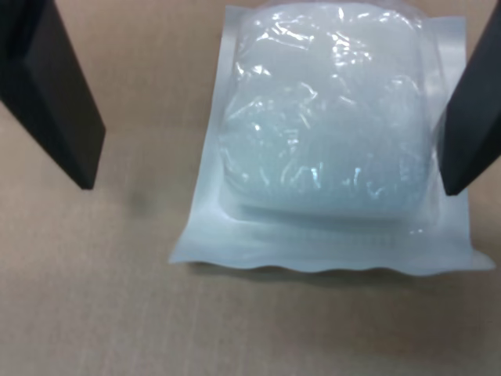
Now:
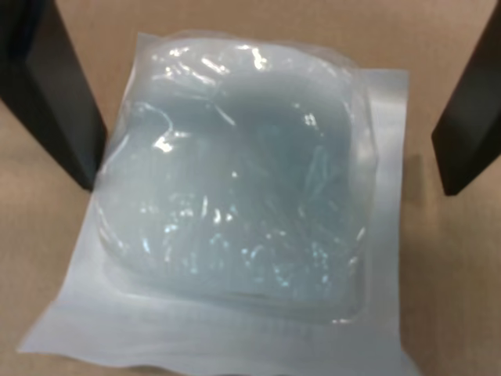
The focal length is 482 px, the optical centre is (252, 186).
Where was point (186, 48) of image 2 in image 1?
[281, 12]
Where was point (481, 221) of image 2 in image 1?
out of view
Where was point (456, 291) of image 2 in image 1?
out of view
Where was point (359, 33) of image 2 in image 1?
out of view
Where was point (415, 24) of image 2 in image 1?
out of view
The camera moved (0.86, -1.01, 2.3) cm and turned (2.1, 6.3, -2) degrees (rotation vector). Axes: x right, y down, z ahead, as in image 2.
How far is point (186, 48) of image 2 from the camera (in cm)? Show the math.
Match in image 1: (281, 12)
Lens distortion: small
With the camera's turn undone = (281, 12) rotated by (-2.1, -6.3, 2) degrees = (234, 32)
Disparity in x = 234 - 186 = 48 px
Pixels from centre = 234 - 252 = -18 px
Depth = (focal length * move right - pixels from centre * move ahead) / disparity = (482 * 0.86 - (-18) * 2.3) / 48 = (414.52 - (-41.4)) / 48 = 455.92 / 48 = 9.5 cm
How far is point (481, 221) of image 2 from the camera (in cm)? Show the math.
Match in image 1: out of view, so can't triangulate
Depth ≈ 12.1 cm
